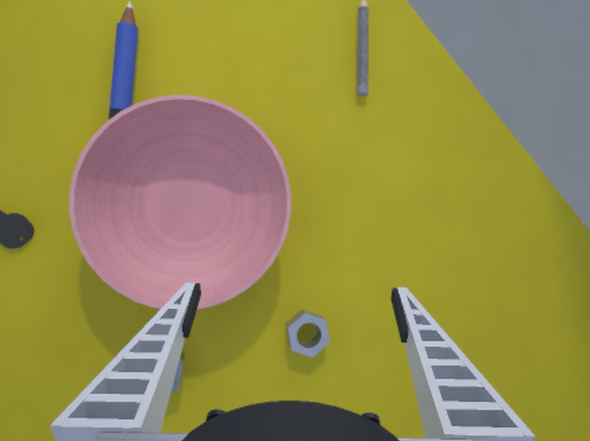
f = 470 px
Q: I want to know how far the bowl located at x=180, y=200 is from the camera. In centimetres, please. Round it.
A: From where the picture was taken, the bowl located at x=180, y=200 is about 38 cm away.
Q: distance the spot at pixel x=559, y=356 and the spot at pixel x=22, y=360
In centimetres, please. Round it.
A: A string stretched from the spot at pixel x=559, y=356 to the spot at pixel x=22, y=360 would measure 46 cm.
Q: what depth is the marker located at x=123, y=62 at
In centimetres, please. Round it.
A: The range from the camera to the marker located at x=123, y=62 is 36 cm.
